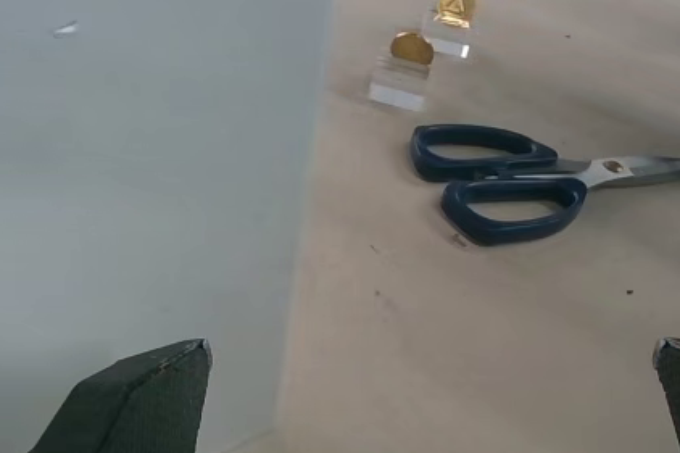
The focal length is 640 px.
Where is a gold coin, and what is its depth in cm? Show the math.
Pixel: (410, 47)
Edge pixels: (393, 41), (432, 52)
Apparent span = sqrt((432 - 393)^2 + (52 - 41)^2) = 41 px
True span ≈ 2.1 cm
Depth = focal length * true span / apparent span = 640 * 2.1 / 41 = 32.8 cm
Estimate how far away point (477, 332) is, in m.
0.229
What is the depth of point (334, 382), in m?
0.199
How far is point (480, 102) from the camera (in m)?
0.348
